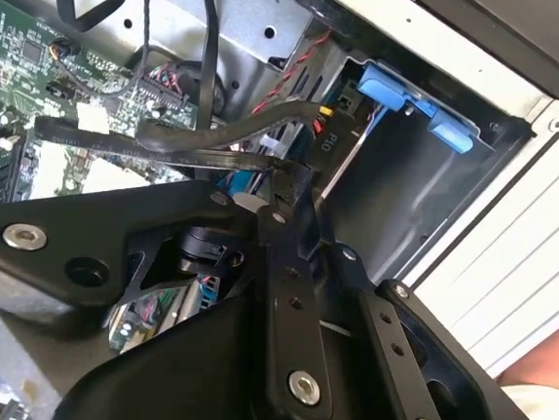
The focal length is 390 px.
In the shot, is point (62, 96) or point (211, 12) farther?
point (62, 96)

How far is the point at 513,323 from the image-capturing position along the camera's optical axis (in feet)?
1.286

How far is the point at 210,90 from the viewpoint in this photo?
0.191m

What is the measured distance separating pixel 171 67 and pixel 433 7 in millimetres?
190

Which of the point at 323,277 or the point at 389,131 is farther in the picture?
the point at 389,131

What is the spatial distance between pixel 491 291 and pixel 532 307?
0.051 m

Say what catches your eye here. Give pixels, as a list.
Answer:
- flat black disk wire [164, 145]

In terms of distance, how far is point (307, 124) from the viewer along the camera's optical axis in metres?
0.143

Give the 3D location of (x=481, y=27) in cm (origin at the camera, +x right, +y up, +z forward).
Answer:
(5.9, 5.3, 11.3)

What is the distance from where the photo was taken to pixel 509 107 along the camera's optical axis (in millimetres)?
124

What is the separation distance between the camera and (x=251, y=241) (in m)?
0.108

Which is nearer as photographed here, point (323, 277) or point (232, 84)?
point (323, 277)

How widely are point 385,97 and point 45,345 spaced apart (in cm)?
12.0

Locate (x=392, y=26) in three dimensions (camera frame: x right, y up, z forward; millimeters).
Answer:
(33, 54, 114)

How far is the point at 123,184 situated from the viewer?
0.300m

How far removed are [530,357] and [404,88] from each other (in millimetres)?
538

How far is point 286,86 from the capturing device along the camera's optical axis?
200 millimetres

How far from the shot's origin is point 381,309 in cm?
9.3
